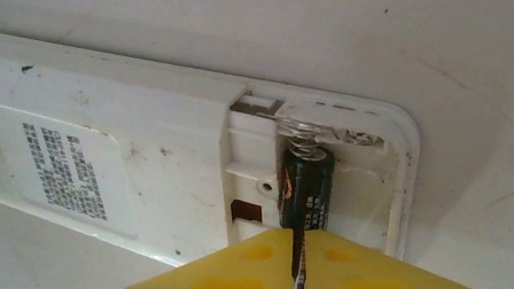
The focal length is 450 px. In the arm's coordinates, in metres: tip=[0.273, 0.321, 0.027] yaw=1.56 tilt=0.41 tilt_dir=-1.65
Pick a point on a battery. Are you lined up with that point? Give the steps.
Battery: pixel (305, 189)
Where the gripper would land: (324, 210)
Gap right in the picture ≈ 0.001 m
Gap up in the picture ≈ 0.017 m
Picture right, in the arm's axes = (cos(yaw), sin(yaw)) = (cos(1.56), sin(1.56)) = (0.011, 1.000)
Picture up, in the arm's axes = (-sin(yaw), cos(yaw)) = (-1.000, 0.011)
Move = gap right × picture right + gap up × picture up = 0.001 × (0.011, 1.000) + 0.017 × (-1.000, 0.011) = (-0.017, 0.001) m
Goal = tip + move = (0.273, 0.321) + (-0.017, 0.001) = (0.256, 0.322) m
Length of the move = √((-0.017)² + 0.001²) = 0.017 m
Lined up (within 0.02 m)? 0.017 < 0.02, so yes
